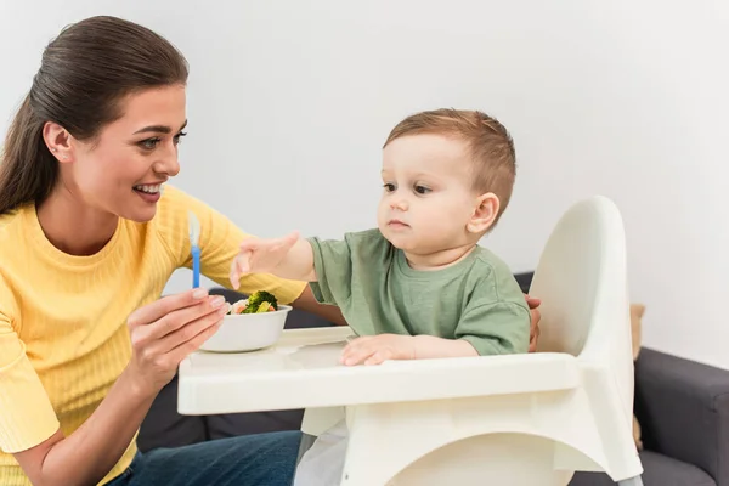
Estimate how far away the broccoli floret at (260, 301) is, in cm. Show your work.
Edges: (242, 311), (277, 308)
Physical span ≈ 4.8 cm
Span in pixels = √((277 - 242)² + (311 - 308)²) = 35 px
Focal length ≈ 830 px
Distance from the camera = focal length × physical span / span in pixels = 830 × 4.8 / 35 = 113.8 cm
